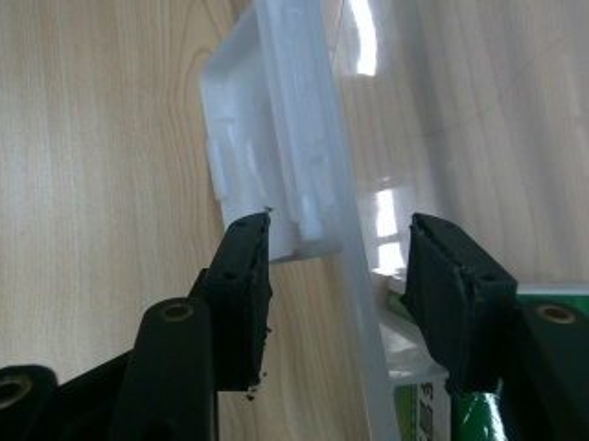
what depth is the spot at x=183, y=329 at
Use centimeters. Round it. 7 cm
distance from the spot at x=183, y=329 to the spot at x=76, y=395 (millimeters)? 19 mm
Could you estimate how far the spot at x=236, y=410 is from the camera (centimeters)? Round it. 17 cm
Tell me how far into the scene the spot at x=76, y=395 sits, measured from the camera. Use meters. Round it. 0.06 m
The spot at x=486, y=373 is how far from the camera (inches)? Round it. 3 in
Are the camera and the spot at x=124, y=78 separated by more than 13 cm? Yes
